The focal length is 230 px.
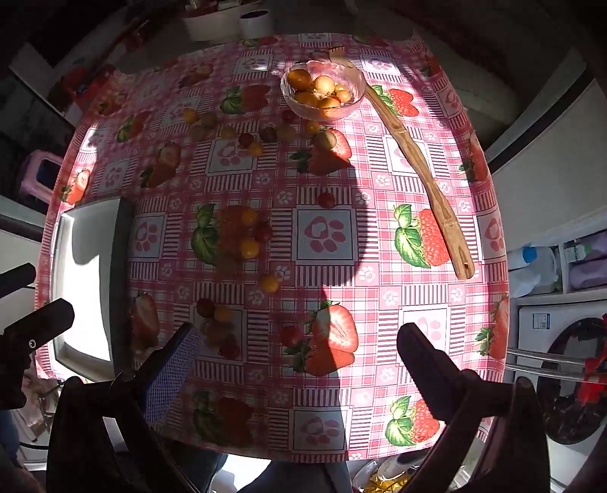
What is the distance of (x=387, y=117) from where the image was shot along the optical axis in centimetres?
28.7

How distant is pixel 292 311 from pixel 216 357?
0.111m

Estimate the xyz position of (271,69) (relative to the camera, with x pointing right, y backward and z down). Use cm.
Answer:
(-5.0, -33.1, -35.6)

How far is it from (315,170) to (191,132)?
21.3 centimetres

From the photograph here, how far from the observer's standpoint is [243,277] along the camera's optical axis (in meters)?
0.268

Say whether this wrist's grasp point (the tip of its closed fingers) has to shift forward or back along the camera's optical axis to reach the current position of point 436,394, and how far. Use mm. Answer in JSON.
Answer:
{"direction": "back", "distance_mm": 66}

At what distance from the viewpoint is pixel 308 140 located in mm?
296

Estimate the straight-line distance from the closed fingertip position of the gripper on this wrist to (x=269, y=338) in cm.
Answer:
14.0

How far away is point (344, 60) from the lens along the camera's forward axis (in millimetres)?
322

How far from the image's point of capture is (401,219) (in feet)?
0.876

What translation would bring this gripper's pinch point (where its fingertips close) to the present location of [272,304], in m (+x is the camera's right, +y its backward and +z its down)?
(-0.030, -0.131, 0.016)

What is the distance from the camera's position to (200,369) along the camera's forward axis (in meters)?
0.250

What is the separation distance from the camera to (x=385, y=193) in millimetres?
275

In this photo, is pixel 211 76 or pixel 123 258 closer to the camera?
pixel 123 258

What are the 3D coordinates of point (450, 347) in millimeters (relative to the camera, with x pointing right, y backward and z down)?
(193, -235, 113)

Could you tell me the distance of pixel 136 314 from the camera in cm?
26.7

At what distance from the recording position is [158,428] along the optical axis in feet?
0.765

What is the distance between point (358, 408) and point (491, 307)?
0.705ft

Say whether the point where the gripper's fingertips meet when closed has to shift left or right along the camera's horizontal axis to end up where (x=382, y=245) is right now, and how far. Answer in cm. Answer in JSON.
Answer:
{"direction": "right", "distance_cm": 9.9}

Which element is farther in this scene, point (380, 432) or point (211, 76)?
point (211, 76)

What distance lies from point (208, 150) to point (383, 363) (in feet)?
1.222

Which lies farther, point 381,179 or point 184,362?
point 381,179

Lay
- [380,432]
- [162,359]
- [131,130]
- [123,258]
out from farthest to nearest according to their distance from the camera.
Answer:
1. [131,130]
2. [123,258]
3. [380,432]
4. [162,359]

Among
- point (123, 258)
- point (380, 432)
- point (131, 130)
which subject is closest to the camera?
point (380, 432)

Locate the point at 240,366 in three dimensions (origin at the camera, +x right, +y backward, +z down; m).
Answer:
(-0.068, -0.249, 0.127)

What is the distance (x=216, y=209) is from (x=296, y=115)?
0.176m

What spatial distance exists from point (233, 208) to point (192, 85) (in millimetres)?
316
